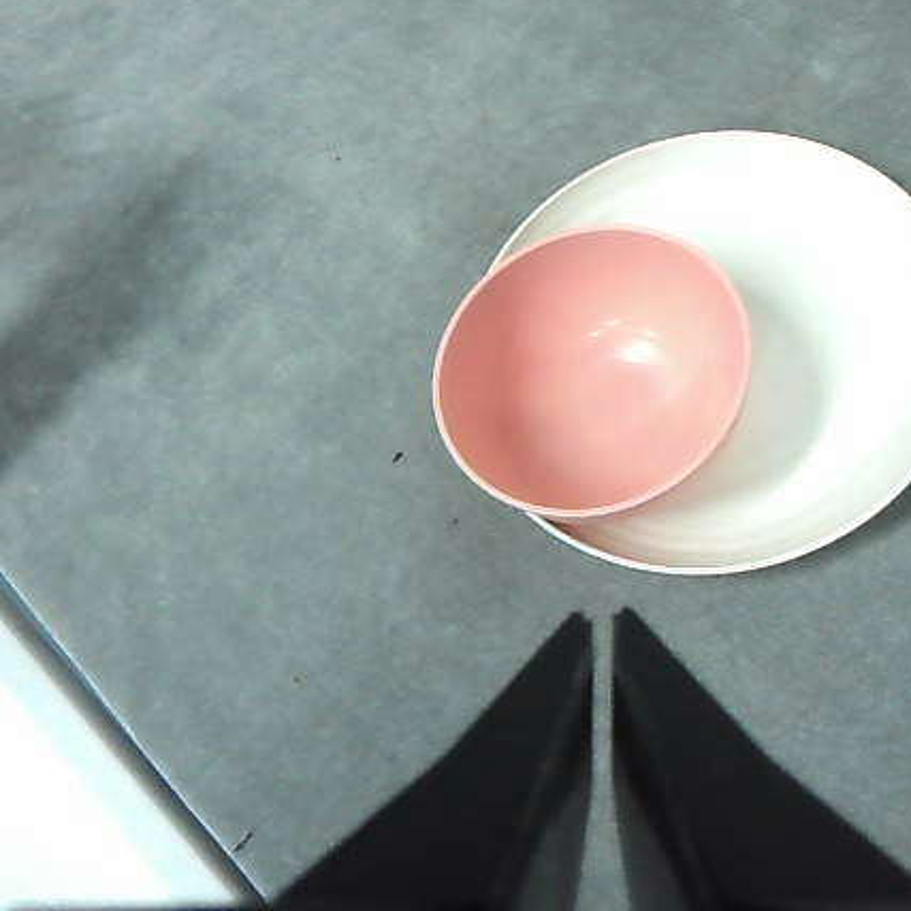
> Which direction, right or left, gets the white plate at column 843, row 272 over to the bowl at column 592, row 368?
Left
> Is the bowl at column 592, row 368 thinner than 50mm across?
Nope
